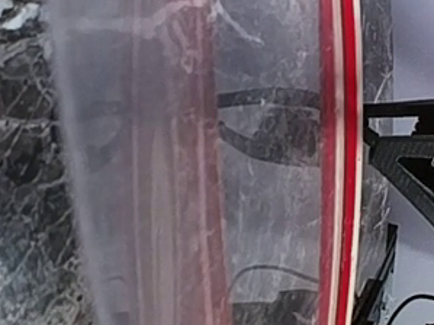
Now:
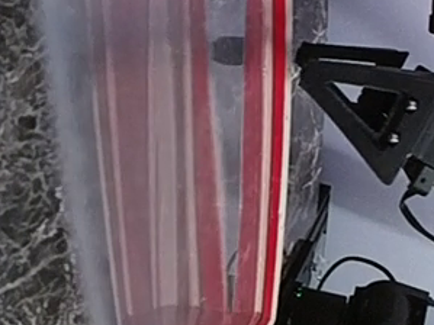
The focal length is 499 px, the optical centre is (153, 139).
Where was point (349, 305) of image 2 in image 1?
out of view
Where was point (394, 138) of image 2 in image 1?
moved
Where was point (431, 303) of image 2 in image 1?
out of view
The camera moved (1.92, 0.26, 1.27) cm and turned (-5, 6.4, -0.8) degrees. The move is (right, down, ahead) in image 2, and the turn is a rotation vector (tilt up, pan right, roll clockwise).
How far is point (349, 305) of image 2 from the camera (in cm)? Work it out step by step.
Match in image 1: out of view, so can't triangulate
Depth ≈ 47.0 cm
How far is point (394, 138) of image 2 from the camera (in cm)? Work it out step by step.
Match in image 1: it moved, so can't triangulate
Depth ≈ 25.9 cm
